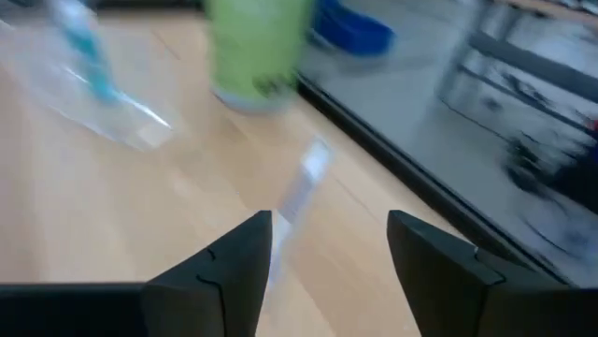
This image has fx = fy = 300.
Quick check: how far is the spot at pixel 90,262 from the toothbrush located at 304,183?
I'd say 17.3 centimetres.
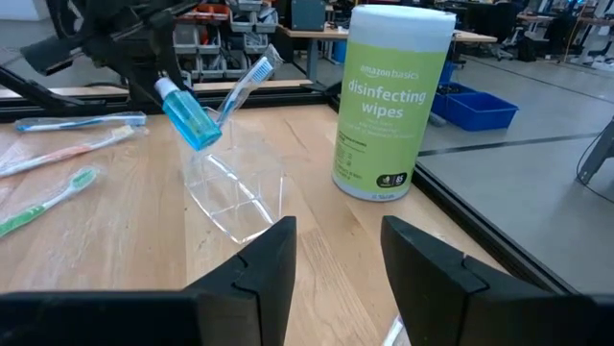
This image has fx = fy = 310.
Quick check: how far is the spot at pixel 560,205 from the spot at pixel 495,63?
I'd say 418.8 centimetres.
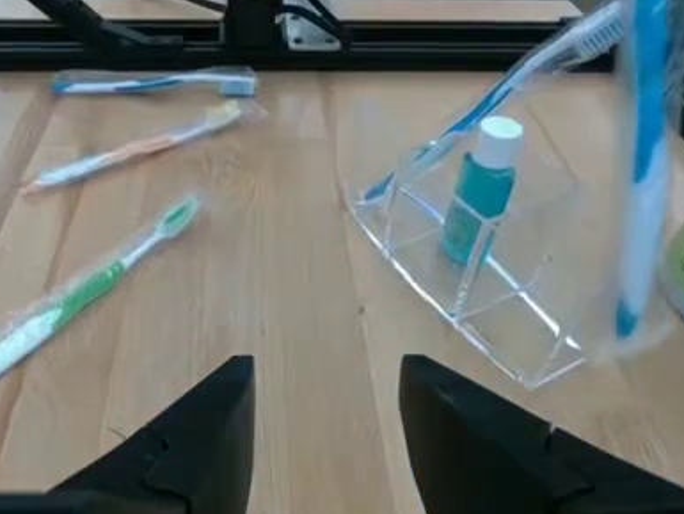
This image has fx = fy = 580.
Quick check: how far is the spot at pixel 493,443 from the small blue tube located at 480,180?
I'd say 27.3 centimetres.
